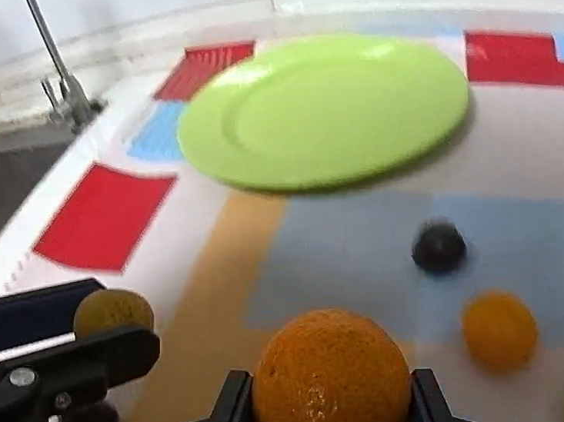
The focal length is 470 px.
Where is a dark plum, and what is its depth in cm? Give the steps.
Pixel: (438, 247)
Edge pixels: (439, 219), (439, 275)
Size in pixels = 275 − 219 = 56 px
Real size ≈ 2.7 cm
Depth = focal length × real size / size in pixels = 470 × 2.7 / 56 = 22.7 cm
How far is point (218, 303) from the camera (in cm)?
24.2
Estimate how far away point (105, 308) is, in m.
0.137
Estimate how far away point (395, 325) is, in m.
0.216
